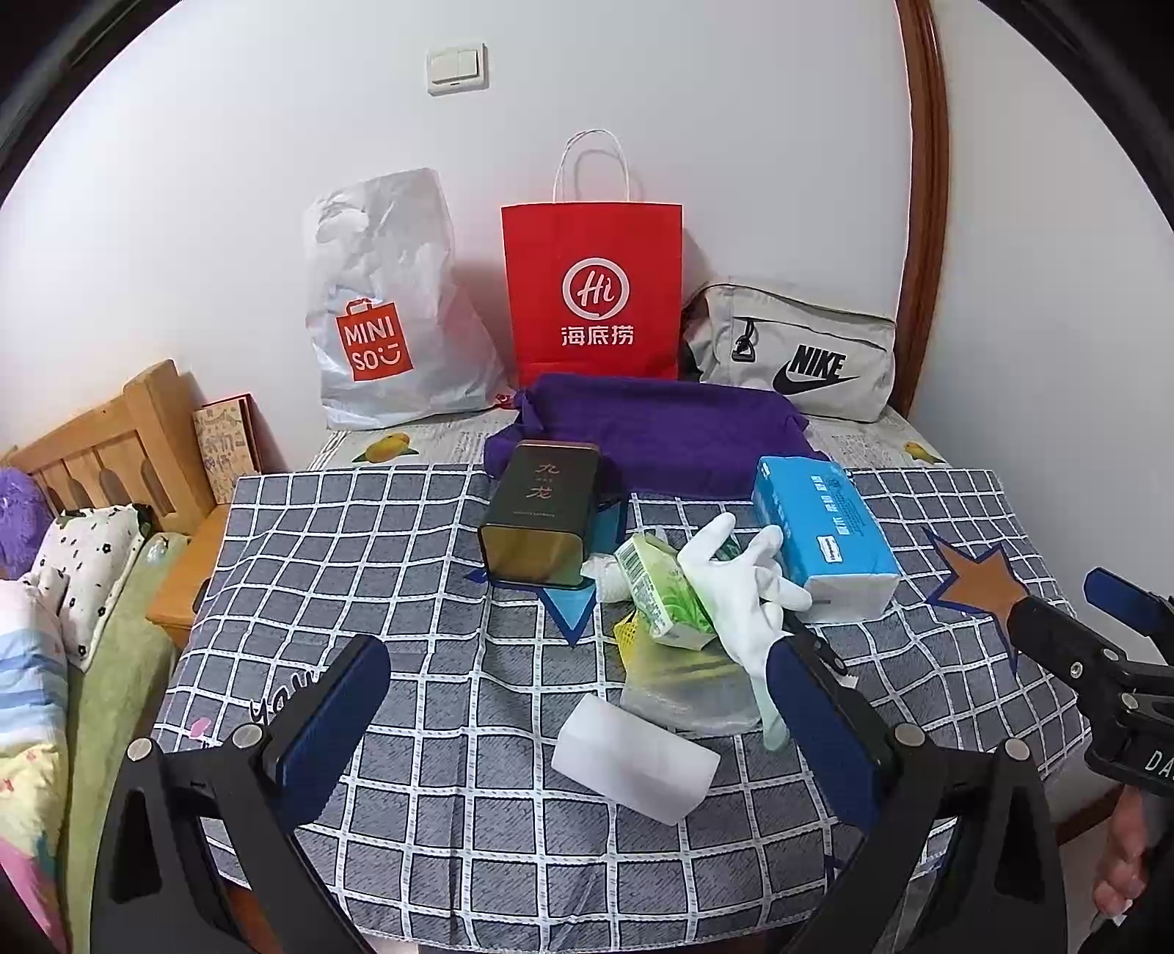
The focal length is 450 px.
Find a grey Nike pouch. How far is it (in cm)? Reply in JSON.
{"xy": [800, 353], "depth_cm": 54.9}
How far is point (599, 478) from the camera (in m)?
0.390
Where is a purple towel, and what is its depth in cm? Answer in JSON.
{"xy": [661, 426], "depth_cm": 54.7}
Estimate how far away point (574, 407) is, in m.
0.585
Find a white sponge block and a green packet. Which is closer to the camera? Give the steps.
White sponge block: at (635, 760), depth ≈ 19.5 cm
Green packet: at (661, 595), depth ≈ 26.4 cm
Depths: 19.5 < 26.4
Closer: white sponge block
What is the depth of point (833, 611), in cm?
30.3
